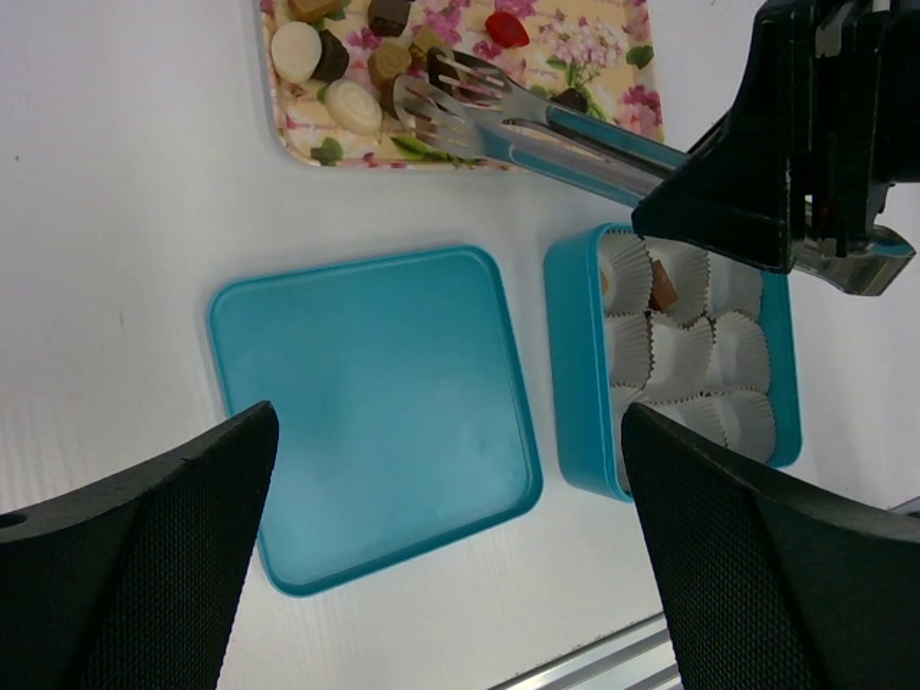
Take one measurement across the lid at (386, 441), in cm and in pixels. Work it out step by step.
Physical span: about 18.7 cm
Opposite edges: (344, 264), (413, 555)
Span in pixels = sqrt((413 - 344)^2 + (555 - 264)^2) = 299 px
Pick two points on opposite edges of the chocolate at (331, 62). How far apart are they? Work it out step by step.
Physical span: about 2.6 cm
Opposite edges: (328, 80), (336, 36)
Span in pixels = sqrt((336 - 328)^2 + (80 - 36)^2) = 45 px
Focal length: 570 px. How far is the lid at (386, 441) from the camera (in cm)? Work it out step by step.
Distance = focal length * physical span / span in pixels = 570 * 18.7 / 299 = 35.6 cm
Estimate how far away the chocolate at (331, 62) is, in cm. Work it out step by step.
Distance = focal length * physical span / span in pixels = 570 * 2.6 / 45 = 32.9 cm
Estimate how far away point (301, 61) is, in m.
0.327
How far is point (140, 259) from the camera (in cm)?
30.3
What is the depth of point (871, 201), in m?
0.199
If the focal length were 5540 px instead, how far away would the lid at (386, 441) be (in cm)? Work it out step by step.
Distance = focal length * physical span / span in pixels = 5540 * 18.7 / 299 = 346.5 cm
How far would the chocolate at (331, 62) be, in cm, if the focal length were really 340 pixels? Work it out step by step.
Distance = focal length * physical span / span in pixels = 340 * 2.6 / 45 = 19.6 cm
